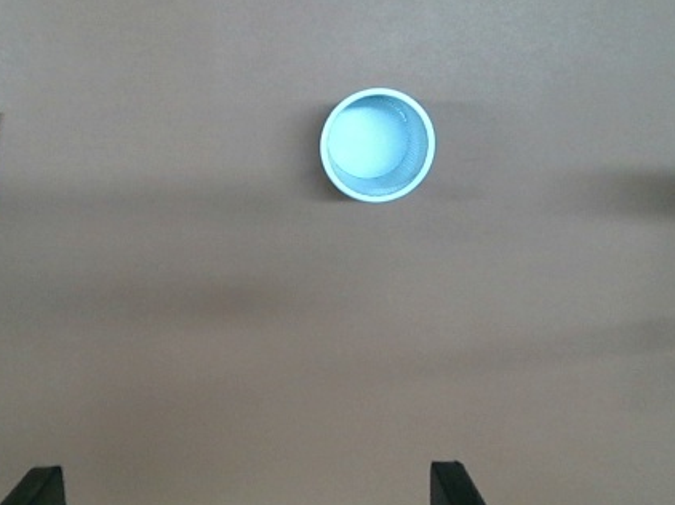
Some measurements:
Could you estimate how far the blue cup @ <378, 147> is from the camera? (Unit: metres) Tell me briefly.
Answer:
The distance between the lens and the blue cup @ <378, 147> is 0.580 metres.
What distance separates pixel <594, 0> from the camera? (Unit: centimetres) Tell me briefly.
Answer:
Looking through the camera, pixel <594, 0> is about 55.9 centimetres away.
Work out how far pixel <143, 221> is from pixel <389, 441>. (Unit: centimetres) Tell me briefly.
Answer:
Measured point to point, pixel <143, 221> and pixel <389, 441> are 34.4 centimetres apart.
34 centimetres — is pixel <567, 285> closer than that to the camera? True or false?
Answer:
false
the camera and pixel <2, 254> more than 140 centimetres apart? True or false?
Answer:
false
